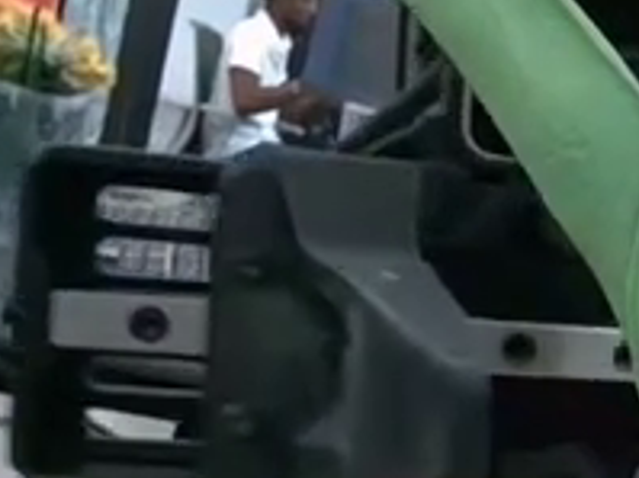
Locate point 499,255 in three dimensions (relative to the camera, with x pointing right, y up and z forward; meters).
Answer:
(0.031, -0.003, 0.179)

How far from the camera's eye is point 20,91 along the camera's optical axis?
1.048 metres

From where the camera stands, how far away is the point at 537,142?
0.414 feet

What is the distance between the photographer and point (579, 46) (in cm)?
12.6

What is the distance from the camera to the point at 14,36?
106.1 cm

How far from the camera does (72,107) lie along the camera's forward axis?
107.0 cm

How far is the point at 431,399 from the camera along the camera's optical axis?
0.501ft

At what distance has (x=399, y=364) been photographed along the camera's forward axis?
157 mm

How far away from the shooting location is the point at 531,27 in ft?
0.423

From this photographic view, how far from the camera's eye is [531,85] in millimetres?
127
